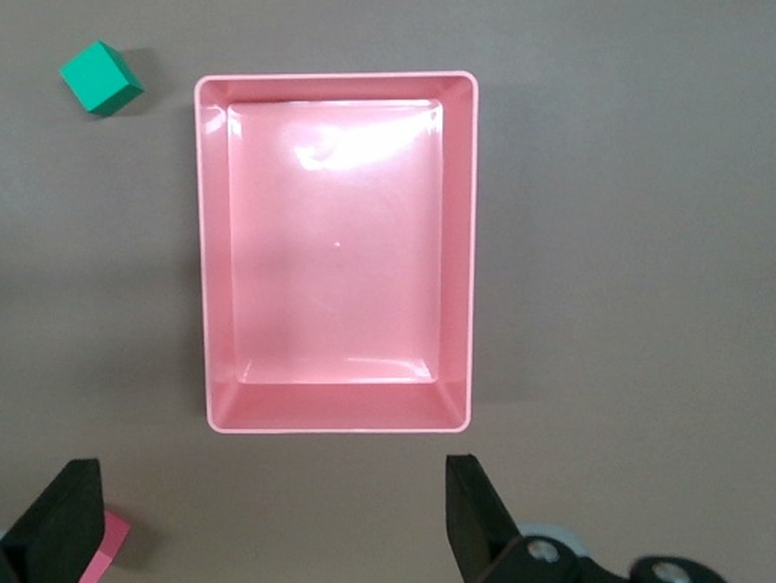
In this image, the depth of the small green foam cube near [100, 76] is roughly 54.9 centimeters.
The width of the small green foam cube near [100, 76] is 5.4 centimeters.
The camera sees the pink tray near [337, 177] at a depth of 60.0 centimeters.
